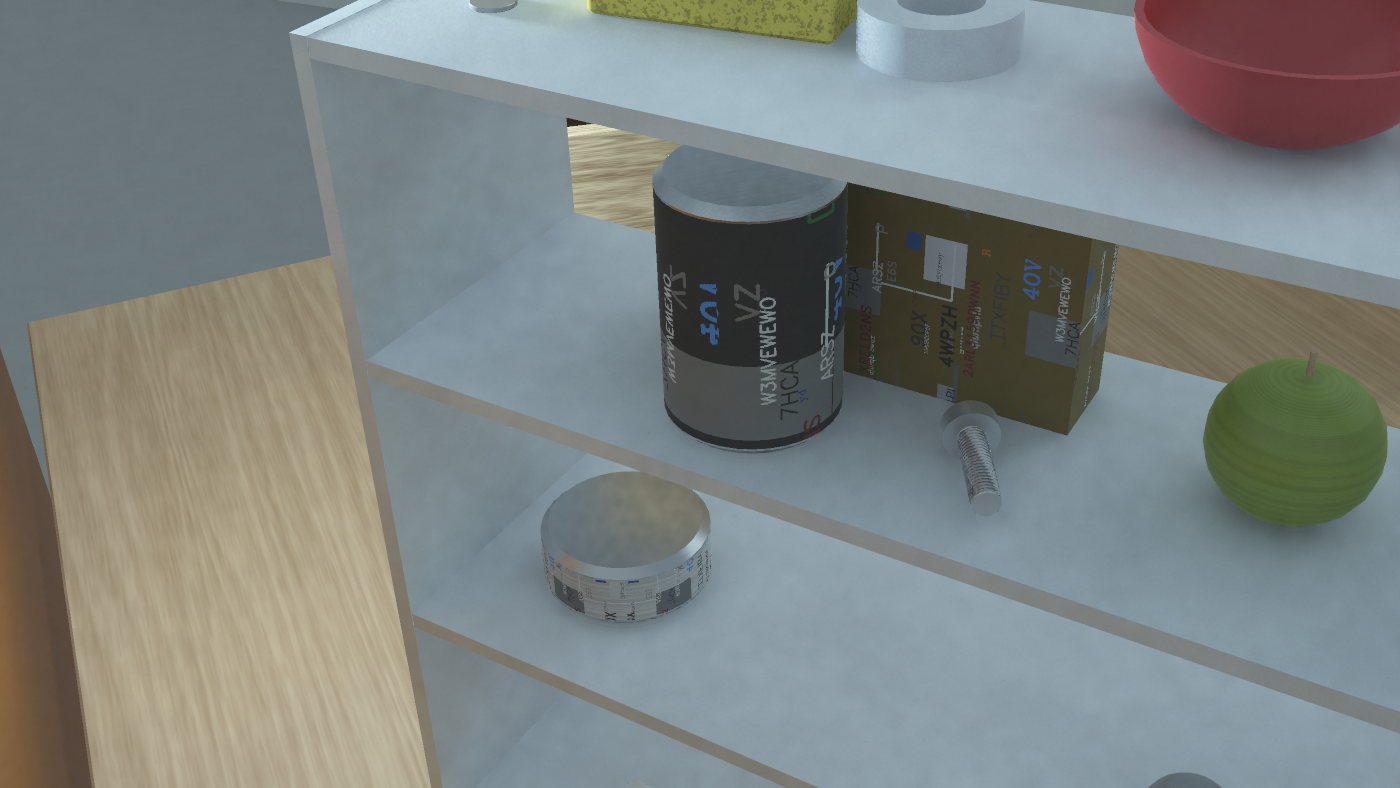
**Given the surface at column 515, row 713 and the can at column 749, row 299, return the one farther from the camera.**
The surface at column 515, row 713.

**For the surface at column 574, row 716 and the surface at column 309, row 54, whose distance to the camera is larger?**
The surface at column 574, row 716.

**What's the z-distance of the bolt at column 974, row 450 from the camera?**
23.0 inches.

